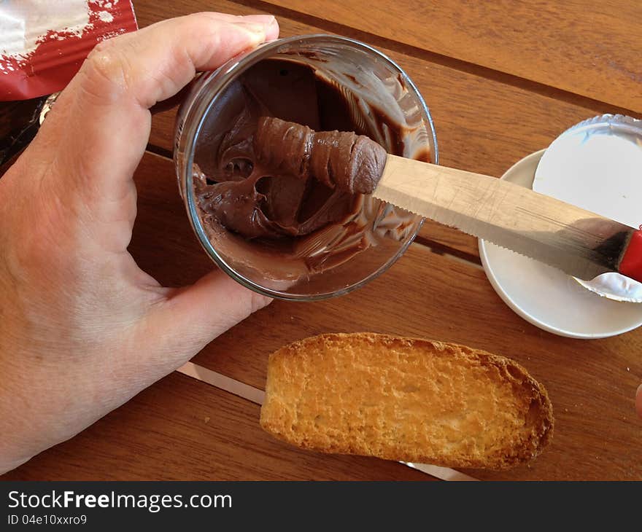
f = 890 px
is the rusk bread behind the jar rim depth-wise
Yes.
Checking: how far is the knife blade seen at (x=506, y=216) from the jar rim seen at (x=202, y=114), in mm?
Approx. 88 millimetres.
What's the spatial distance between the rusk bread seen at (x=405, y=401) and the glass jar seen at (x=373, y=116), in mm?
Approx. 99 millimetres.
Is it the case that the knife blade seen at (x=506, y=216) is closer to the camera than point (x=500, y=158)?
Yes.
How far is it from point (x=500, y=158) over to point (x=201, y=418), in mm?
Approx. 139 millimetres.
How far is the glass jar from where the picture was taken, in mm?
Approx. 272 millimetres.
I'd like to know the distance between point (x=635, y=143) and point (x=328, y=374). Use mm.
Approx. 135 millimetres.
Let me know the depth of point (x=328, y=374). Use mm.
Approx. 307 millimetres.
